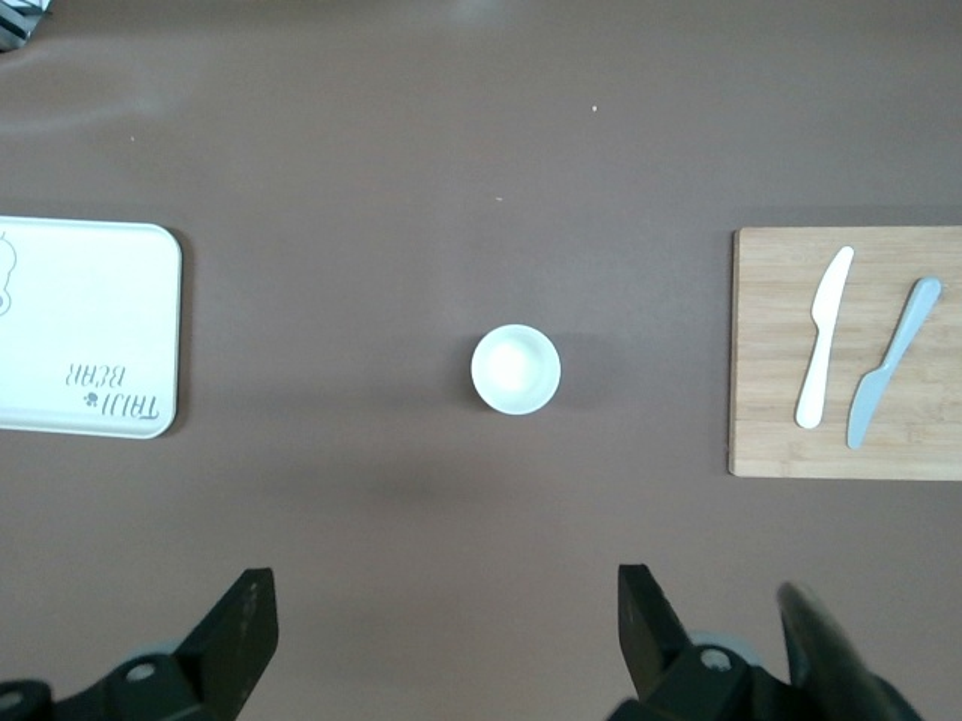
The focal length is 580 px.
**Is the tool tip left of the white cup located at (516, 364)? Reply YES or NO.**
YES

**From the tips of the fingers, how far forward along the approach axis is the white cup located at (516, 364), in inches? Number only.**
14.5

